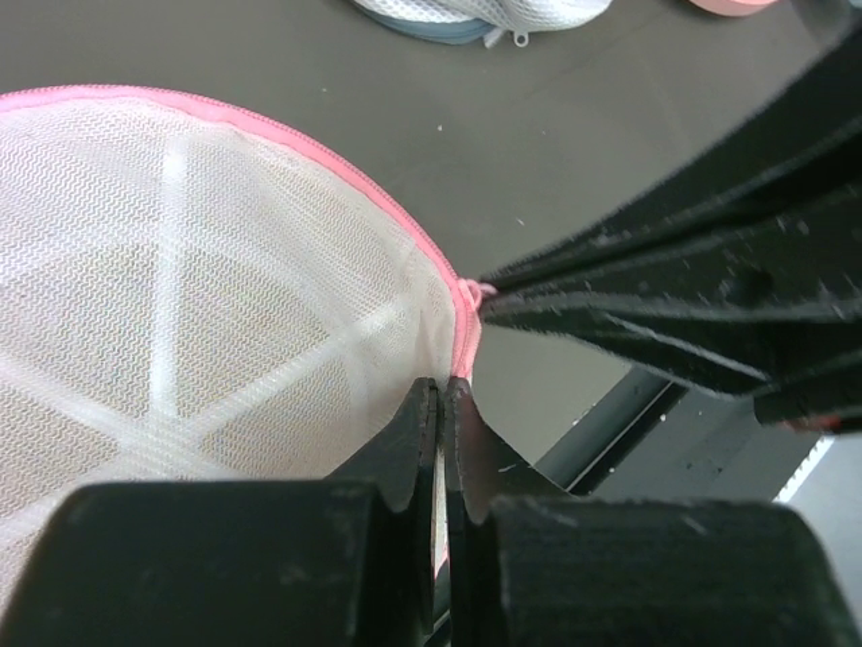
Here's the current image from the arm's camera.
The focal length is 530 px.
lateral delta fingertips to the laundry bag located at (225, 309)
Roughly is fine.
Left 6 centimeters.
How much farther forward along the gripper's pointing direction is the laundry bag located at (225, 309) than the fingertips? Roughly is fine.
2 centimeters.
